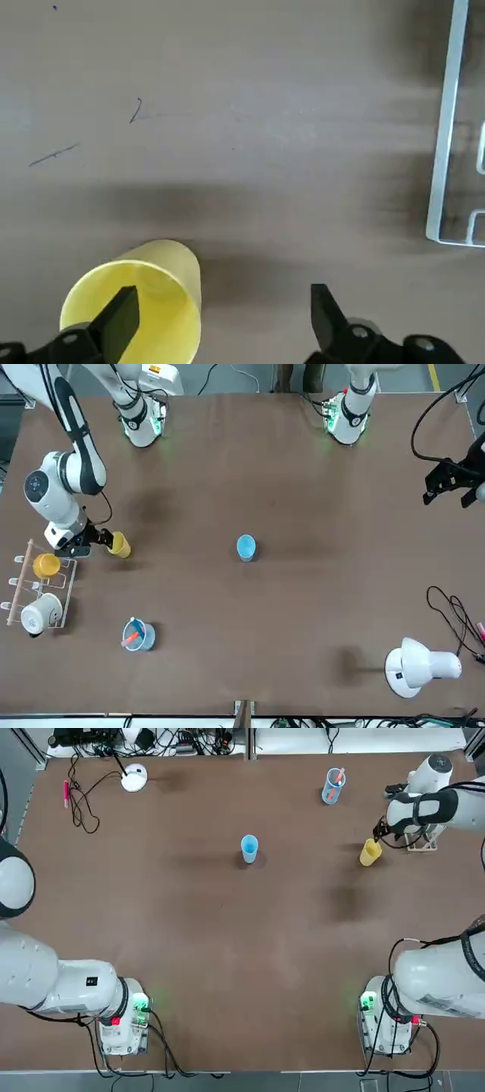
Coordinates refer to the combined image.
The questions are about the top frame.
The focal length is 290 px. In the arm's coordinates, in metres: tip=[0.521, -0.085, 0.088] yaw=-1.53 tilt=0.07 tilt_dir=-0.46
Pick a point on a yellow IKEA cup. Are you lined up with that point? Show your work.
Yellow IKEA cup: at (165, 318)
Going straight down, the gripper lands at: (230, 244)
Offset right in the picture ≈ -0.048 m
Offset up in the picture ≈ -0.047 m
Picture right, in the arm's axes = (cos(yaw), sin(yaw)) = (cos(-1.53), sin(-1.53)) = (0.041, -0.999)
Picture up, in the arm's axes = (-sin(yaw), cos(yaw)) = (0.999, 0.041)
Move = offset right × picture right + offset up × picture up = -0.048 × (0.041, -0.999) + (-0.047) × (0.999, 0.041) = (-0.049, 0.046) m
New position = tip + move = (0.521, -0.085) + (-0.049, 0.046) = (0.472, -0.039) m
Length of the move = √((-0.049)² + 0.046²) = 0.067 m
Lined up (within 0.02 m)? 0.067 ≥ 0.02, so no
